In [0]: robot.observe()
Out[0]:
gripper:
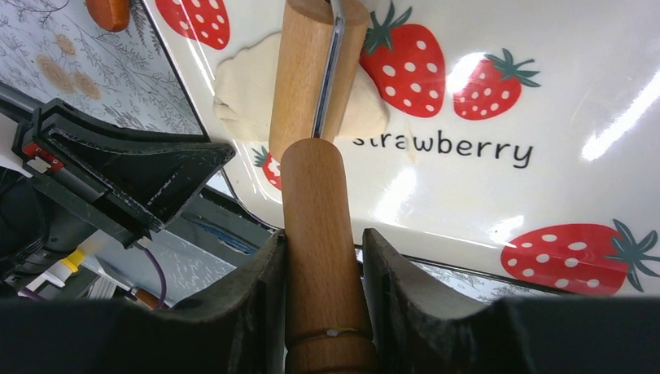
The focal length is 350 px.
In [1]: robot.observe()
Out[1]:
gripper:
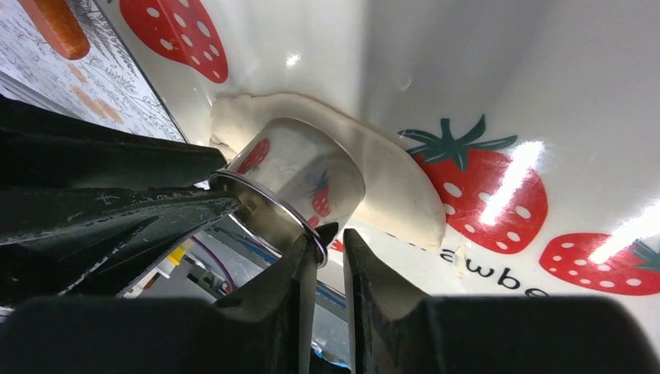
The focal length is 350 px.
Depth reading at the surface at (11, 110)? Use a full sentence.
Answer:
From the viewpoint of this photo, the surface at (11, 110) is 0.121 m away.
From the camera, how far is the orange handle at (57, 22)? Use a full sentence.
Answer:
The camera sees the orange handle at (57, 22) at a depth of 0.184 m.
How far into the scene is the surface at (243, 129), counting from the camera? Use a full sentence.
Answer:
Seen from the camera, the surface at (243, 129) lies at a depth of 0.176 m.
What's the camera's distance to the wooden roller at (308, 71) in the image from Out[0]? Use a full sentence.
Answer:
The wooden roller at (308, 71) in the image from Out[0] has a depth from the camera of 0.159 m.
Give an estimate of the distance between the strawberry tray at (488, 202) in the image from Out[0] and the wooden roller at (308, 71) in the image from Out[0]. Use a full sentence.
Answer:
The distance separating the strawberry tray at (488, 202) in the image from Out[0] and the wooden roller at (308, 71) in the image from Out[0] is roughly 0.142 m.
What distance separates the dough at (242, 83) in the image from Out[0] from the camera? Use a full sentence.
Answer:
The distance between the lens and the dough at (242, 83) in the image from Out[0] is 0.237 m.
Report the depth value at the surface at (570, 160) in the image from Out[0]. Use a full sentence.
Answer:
Seen from the camera, the surface at (570, 160) in the image from Out[0] lies at a depth of 0.182 m.
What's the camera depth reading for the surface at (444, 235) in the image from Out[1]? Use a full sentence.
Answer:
The photo places the surface at (444, 235) in the image from Out[1] at a depth of 0.152 m.
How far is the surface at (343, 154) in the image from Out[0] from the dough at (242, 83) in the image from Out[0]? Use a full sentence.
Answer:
distance from the surface at (343, 154) in the image from Out[0] to the dough at (242, 83) in the image from Out[0] is roughly 0.084 m
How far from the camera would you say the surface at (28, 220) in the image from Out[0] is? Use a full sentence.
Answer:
From where the picture was taken, the surface at (28, 220) in the image from Out[0] is about 0.228 m away.
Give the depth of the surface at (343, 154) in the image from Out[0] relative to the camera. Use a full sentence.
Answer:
Judging by eye, the surface at (343, 154) in the image from Out[0] is 0.245 m from the camera.
